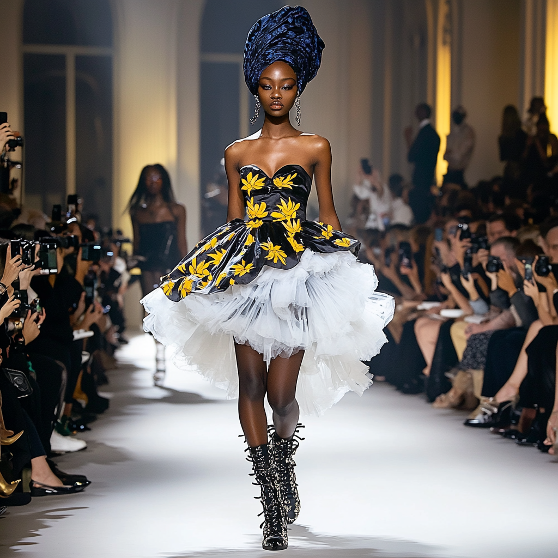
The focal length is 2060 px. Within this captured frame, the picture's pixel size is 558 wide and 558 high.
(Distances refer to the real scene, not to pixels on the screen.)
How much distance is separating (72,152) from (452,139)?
20.7ft

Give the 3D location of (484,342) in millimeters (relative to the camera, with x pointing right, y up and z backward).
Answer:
(1035, -320, -10383)

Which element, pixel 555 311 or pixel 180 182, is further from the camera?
pixel 180 182

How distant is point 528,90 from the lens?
17312mm

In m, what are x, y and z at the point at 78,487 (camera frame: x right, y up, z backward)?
(-0.73, -0.76, -7.52)

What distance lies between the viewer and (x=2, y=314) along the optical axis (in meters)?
6.48

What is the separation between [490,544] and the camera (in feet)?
20.2

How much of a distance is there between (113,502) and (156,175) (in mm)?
6994

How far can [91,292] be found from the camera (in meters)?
10.4

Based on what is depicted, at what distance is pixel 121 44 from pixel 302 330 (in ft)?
58.1

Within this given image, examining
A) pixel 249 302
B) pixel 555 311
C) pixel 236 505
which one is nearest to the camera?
pixel 249 302

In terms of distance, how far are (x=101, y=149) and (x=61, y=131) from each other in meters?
0.53

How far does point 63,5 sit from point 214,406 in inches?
508

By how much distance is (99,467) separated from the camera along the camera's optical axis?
8359 mm

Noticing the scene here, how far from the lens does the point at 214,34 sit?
25.0m

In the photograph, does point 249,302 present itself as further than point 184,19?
No

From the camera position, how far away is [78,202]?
11.8m

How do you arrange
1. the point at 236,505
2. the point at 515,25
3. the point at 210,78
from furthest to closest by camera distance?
the point at 210,78 > the point at 515,25 > the point at 236,505

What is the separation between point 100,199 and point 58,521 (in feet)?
56.9

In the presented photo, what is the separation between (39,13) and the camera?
78.0 feet

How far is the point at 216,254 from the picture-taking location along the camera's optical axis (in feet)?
20.4

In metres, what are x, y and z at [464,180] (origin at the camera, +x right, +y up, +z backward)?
(1.72, 0.92, -19.09)

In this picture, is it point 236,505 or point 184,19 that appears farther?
point 184,19
